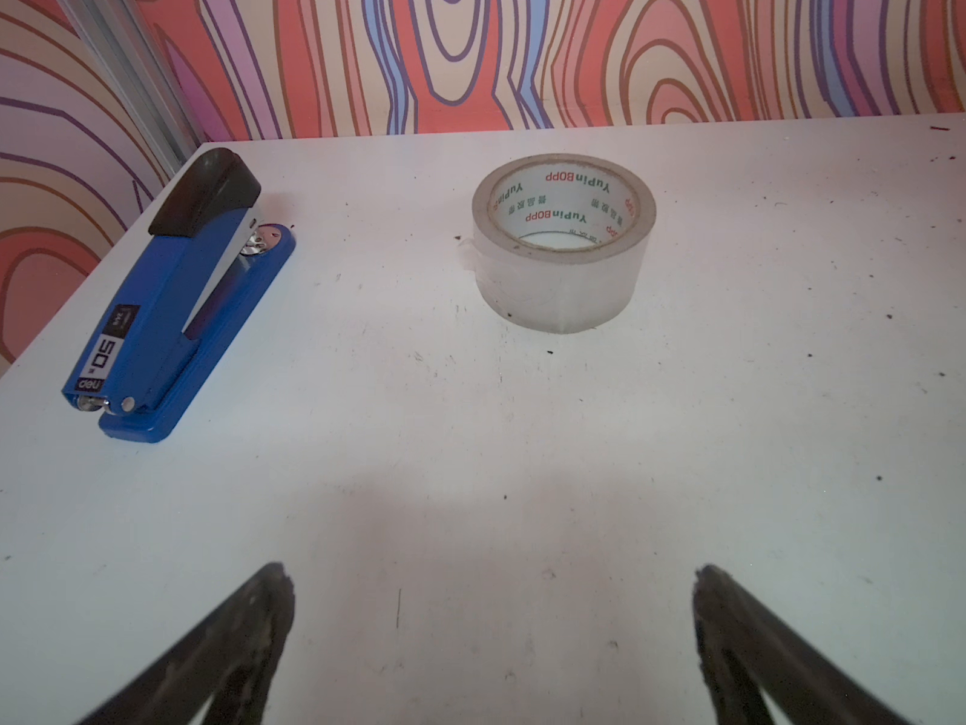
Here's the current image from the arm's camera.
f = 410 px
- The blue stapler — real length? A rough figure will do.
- 0.14 m
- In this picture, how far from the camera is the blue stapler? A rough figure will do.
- 0.20 m
